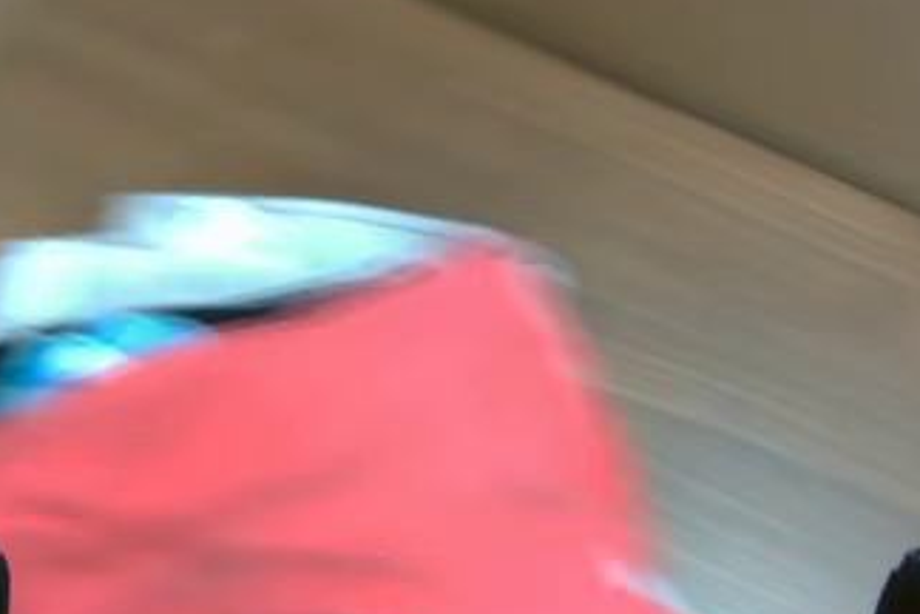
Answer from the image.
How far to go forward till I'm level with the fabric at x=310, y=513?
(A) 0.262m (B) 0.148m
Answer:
B
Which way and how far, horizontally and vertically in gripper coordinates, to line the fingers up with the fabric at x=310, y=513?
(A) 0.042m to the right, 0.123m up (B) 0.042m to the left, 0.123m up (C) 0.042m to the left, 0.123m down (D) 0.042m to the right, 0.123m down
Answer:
C
